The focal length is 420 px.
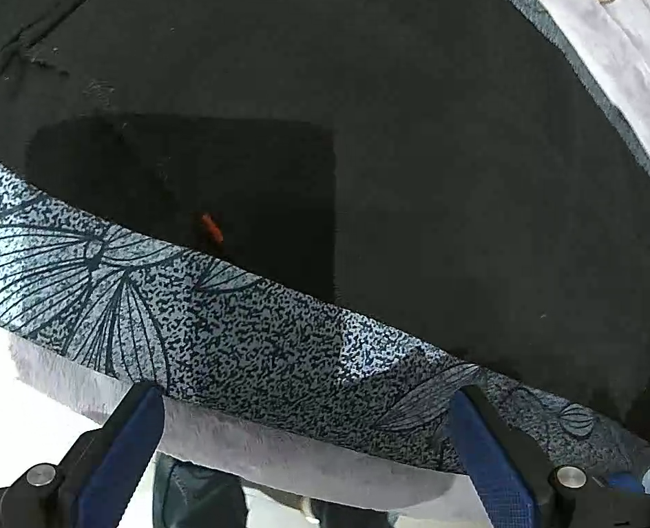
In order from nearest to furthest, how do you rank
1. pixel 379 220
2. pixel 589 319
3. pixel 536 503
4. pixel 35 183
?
pixel 536 503 < pixel 35 183 < pixel 379 220 < pixel 589 319

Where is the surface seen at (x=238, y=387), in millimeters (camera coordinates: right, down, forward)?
(-27, 38, 126)

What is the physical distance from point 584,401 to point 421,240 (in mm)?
161

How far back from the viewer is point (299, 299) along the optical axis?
13.5cm

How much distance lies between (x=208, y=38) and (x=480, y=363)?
16.9 cm

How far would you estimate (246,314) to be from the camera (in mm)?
126

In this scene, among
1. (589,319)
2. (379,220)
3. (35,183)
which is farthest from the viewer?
(589,319)

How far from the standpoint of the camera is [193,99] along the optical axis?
127 millimetres

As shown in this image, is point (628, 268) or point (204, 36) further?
point (628, 268)

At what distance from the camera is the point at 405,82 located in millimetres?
175

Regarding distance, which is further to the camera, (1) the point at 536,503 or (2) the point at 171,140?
(2) the point at 171,140

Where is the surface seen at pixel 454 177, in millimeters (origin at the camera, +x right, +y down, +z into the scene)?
(58, -39, 180)

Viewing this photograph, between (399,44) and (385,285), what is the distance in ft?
0.37

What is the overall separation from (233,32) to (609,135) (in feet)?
0.97

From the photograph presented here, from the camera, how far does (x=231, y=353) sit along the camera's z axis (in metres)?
0.12

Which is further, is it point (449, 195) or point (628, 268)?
point (628, 268)

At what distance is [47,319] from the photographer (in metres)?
0.10

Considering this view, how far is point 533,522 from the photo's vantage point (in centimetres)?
6.2

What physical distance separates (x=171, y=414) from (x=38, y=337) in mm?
50

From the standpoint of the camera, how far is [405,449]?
15.6 cm

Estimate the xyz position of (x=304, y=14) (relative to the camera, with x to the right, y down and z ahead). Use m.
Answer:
(-0.007, -0.104, 0.154)

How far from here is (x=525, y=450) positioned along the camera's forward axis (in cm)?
8.2

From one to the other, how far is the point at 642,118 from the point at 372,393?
40.1 centimetres
